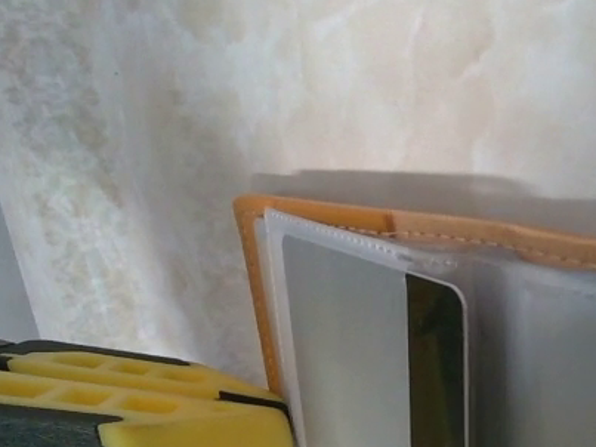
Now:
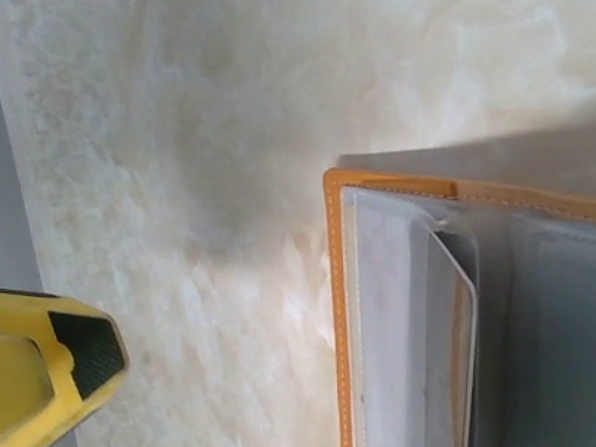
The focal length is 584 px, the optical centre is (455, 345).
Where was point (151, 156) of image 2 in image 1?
[121, 136]
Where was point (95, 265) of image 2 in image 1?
[69, 261]
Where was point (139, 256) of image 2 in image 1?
[117, 261]
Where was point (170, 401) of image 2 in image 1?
hidden
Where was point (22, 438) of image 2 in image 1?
out of view
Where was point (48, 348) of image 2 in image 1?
out of view
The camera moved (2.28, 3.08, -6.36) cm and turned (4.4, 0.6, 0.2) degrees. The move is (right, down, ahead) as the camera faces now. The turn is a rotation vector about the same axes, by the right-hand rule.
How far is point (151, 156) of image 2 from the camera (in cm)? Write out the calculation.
Same point in image 1: (121, 136)
Lens distortion: small
Corrected for the turn = (121, 136) rotated by (-4.4, -0.6, -0.2) degrees = (120, 185)
Parallax in x = 120 - 151 = -31 px
Pixels from centre = 120 - 455 = -335 px
Depth = (focal length × move right - pixels from centre × move ahead) / parallax = (584 × 2.28 - (-335) × (-6.36)) / (-31) = (1331.52 - 2130.6) / (-31) = -799.08 / (-31) = 25.8 cm
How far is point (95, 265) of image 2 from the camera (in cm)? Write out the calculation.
Same point in image 1: (69, 261)
Lens distortion: small
Corrected for the turn = (69, 261) rotated by (-4.4, -0.6, -0.2) degrees = (63, 307)
Parallax in y = 307 - 265 = 42 px
Pixels from centre = 307 - 345 = -38 px
Depth = (focal length × move down - pixels from centre × move ahead) / parallax = (584 × 3.08 - (-38) × (-6.36)) / 42 = (1798.72 - 241.68) / 42 = 1557.04 / 42 = 37.1 cm
